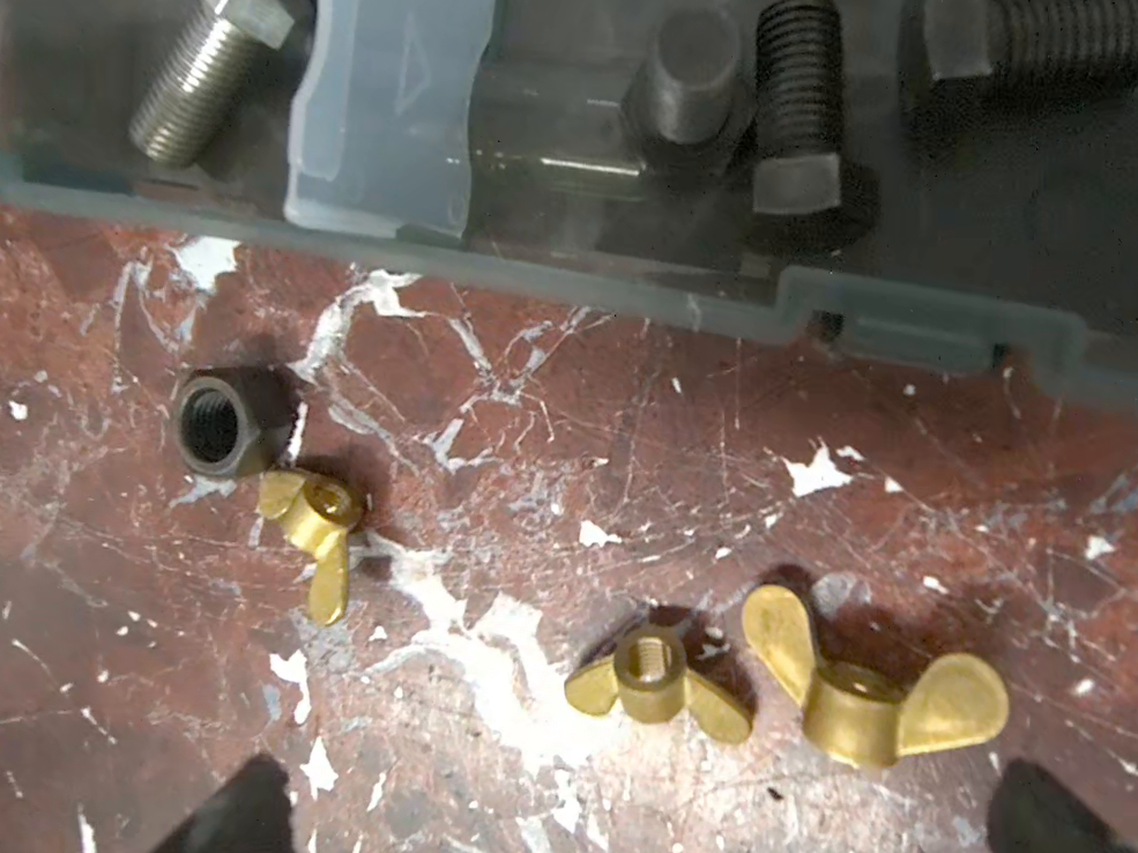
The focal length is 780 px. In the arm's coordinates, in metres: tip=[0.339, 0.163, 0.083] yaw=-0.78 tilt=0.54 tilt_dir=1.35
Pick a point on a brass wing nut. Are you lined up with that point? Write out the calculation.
Brass wing nut: at (871, 719)
Where the gripper would land: (729, 602)
Offset right in the image ≈ 0.029 m
Offset up in the image ≈ -0.012 m
Image right, in the arm's axes = (cos(yaw), sin(yaw)) = (cos(-0.78), sin(-0.78)) = (0.711, -0.703)
Image up, in the arm's axes = (-sin(yaw), cos(yaw)) = (0.703, 0.711)
Move = offset right × image right + offset up × image up = 0.029 × (0.711, -0.703) + (-0.012) × (0.703, 0.711) = (0.012, -0.029) m
New position = tip + move = (0.339, 0.163) + (0.012, -0.029) = (0.351, 0.134) m
Length of the move = √(0.012² + (-0.029)²) = 0.031 m
Lined up (within 0.02 m)? 0.031 ≥ 0.02, so no
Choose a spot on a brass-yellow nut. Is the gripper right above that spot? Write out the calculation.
Brass-yellow nut: at (309, 503)
Where the gripper would land: (729, 602)
Offset right in the image ≈ -0.093 m
Offset up in the image ≈ 0.018 m
Image right, in the arm's axes = (cos(yaw), sin(yaw)) = (cos(-0.78), sin(-0.78)) = (0.711, -0.703)
Image up, in the arm's axes = (-sin(yaw), cos(yaw)) = (0.703, 0.711)
Move = offset right × image right + offset up × image up = -0.093 × (0.711, -0.703) + 0.018 × (0.703, 0.711) = (-0.053, 0.078) m
New position = tip + move = (0.339, 0.163) + (-0.053, 0.078) = (0.286, 0.241) m
Length of the move = √((-0.053)² + 0.078²) = 0.094 m
Lined up (within 0.02 m)? 0.094 ≥ 0.02, so no
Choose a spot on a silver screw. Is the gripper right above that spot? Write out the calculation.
Silver screw: at (255, 12)
Where the gripper would land: (729, 602)
Offset right in the image ≈ -0.096 m
Offset up in the image ≈ 0.119 m
Image right, in the arm's axes = (cos(yaw), sin(yaw)) = (cos(-0.78), sin(-0.78)) = (0.711, -0.703)
Image up, in the arm's axes = (-sin(yaw), cos(yaw)) = (0.703, 0.711)
Move = offset right × image right + offset up × image up = -0.096 × (0.711, -0.703) + 0.119 × (0.703, 0.711) = (0.015, 0.152) m
New position = tip + move = (0.339, 0.163) + (0.015, 0.152) = (0.354, 0.315) m
Length of the move = √(0.015² + 0.152²) = 0.153 m
Lined up (within 0.02 m)? 0.153 ≥ 0.02, so no
